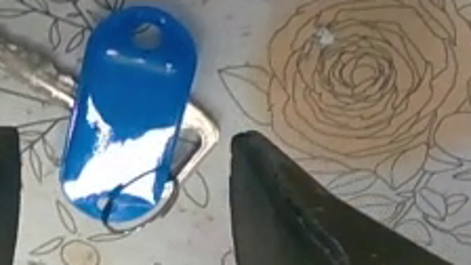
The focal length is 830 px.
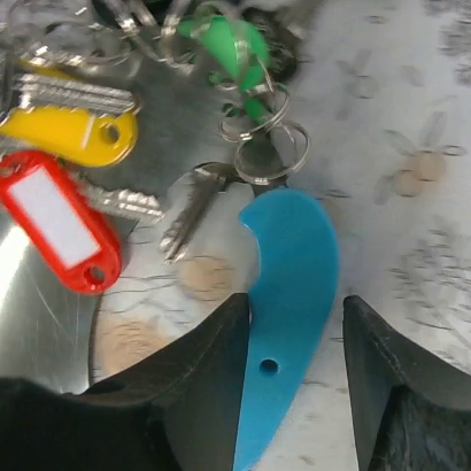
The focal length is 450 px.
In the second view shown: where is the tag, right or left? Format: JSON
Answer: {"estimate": "left"}
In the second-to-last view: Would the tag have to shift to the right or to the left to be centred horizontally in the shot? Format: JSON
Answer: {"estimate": "right"}
